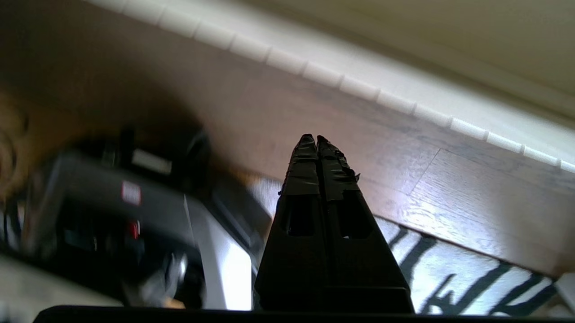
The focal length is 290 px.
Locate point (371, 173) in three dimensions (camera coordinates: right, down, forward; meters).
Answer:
(0.182, 0.024, 0.645)

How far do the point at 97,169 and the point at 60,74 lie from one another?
1.231 ft

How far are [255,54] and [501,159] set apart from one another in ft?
1.77

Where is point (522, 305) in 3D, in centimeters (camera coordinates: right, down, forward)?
(58.2, 35.8, 71.7)

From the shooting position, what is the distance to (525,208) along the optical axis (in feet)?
2.01

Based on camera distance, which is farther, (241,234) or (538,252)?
(538,252)

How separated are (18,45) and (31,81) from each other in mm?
82

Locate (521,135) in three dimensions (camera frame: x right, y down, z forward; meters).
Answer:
(0.445, -0.052, 0.549)

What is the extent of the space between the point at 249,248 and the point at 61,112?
0.63 m

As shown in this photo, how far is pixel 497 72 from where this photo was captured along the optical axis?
50.8 centimetres

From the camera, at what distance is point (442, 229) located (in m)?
0.67

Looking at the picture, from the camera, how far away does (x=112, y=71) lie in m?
0.66

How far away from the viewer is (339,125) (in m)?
0.61

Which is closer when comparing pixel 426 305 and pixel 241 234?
pixel 241 234

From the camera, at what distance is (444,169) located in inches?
23.96

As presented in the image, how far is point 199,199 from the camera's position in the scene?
458 millimetres

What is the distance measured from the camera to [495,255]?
2.192ft

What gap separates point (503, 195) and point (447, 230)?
0.452 ft

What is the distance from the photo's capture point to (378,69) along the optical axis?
21.47 inches

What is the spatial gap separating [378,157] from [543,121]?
300 millimetres
